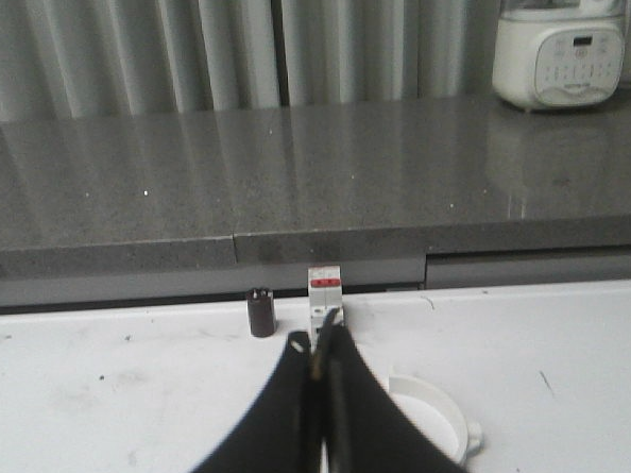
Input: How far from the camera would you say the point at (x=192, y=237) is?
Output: Maybe 60.9 cm.
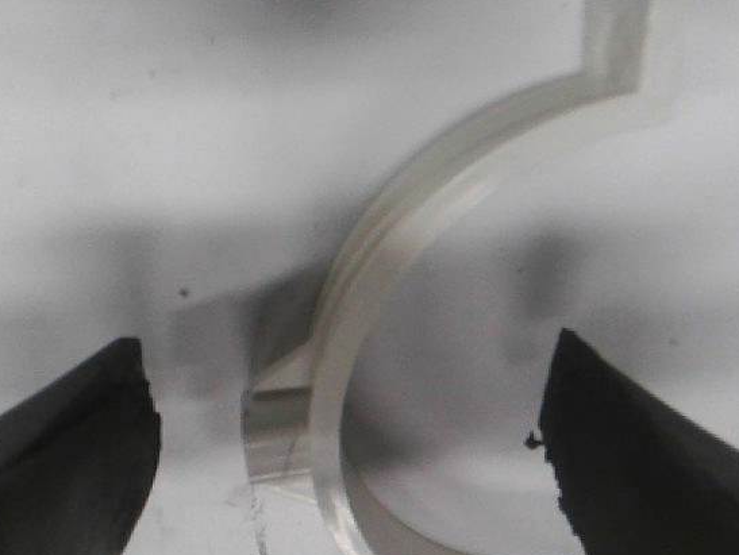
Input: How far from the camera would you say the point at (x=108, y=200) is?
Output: Maybe 11.6 cm.
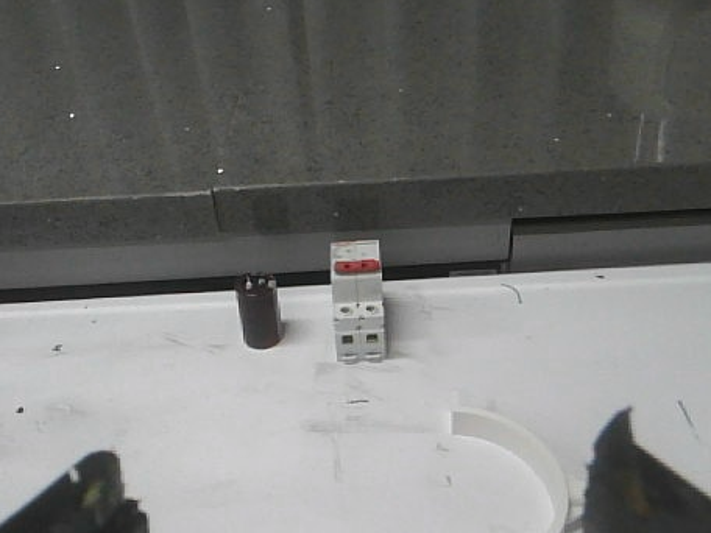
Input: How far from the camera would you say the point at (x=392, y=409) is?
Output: Maybe 51.1 cm.
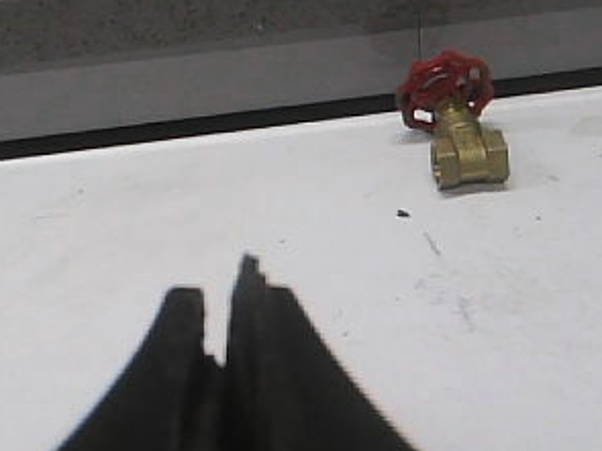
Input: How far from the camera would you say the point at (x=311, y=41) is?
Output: Maybe 55.9 cm.
